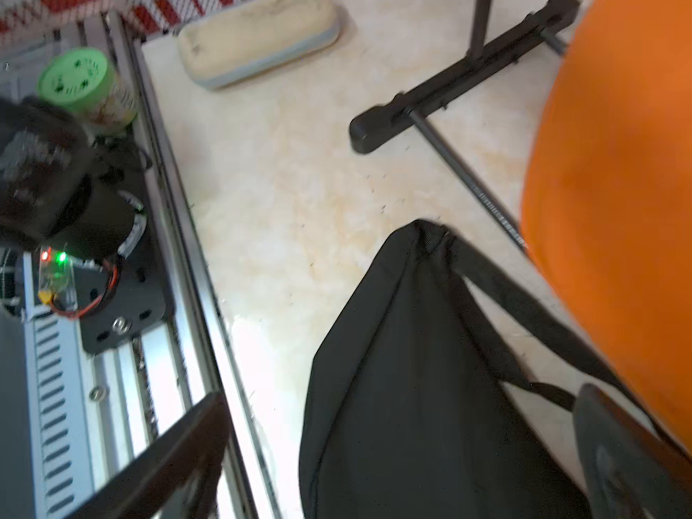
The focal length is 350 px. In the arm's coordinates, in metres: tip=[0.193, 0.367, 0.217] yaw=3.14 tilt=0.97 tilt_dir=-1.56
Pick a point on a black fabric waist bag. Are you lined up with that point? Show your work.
Black fabric waist bag: at (424, 453)
Where the gripper would land if it went straight down: (400, 420)
Error right in the image ≈ 0.018 m
Error up in the image ≈ -0.020 m
Image right, in the arm's axes = (cos(yaw), sin(yaw)) = (cos(3.14), sin(3.14)) = (-1.000, 0.002)
Image up, in the arm's axes = (-sin(yaw), cos(yaw)) = (-0.002, -1.000)
Move = error right × image right + error up × image up = 0.018 × (-1.000, 0.002) + (-0.020) × (-0.002, -1.000) = (-0.018, 0.020) m
Goal = tip + move = (0.193, 0.367) + (-0.018, 0.020) = (0.175, 0.387) m
Distance to move = √((-0.018)² + 0.020²) = 0.027 m
Lined up (within 0.02 m)? 0.027 ≥ 0.02, so no
